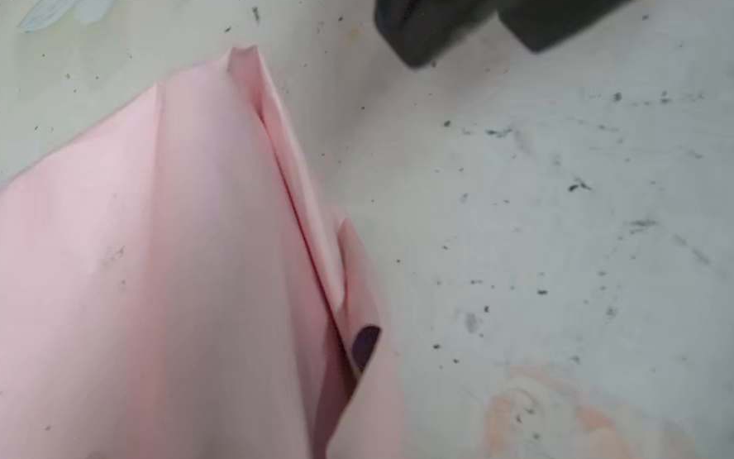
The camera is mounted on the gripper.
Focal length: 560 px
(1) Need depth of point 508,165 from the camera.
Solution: 6.8 inches
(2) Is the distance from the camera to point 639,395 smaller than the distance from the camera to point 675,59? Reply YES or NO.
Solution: YES
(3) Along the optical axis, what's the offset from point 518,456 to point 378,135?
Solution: 1.8 inches
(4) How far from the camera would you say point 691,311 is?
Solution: 5.8 inches
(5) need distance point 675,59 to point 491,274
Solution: 2.9 inches
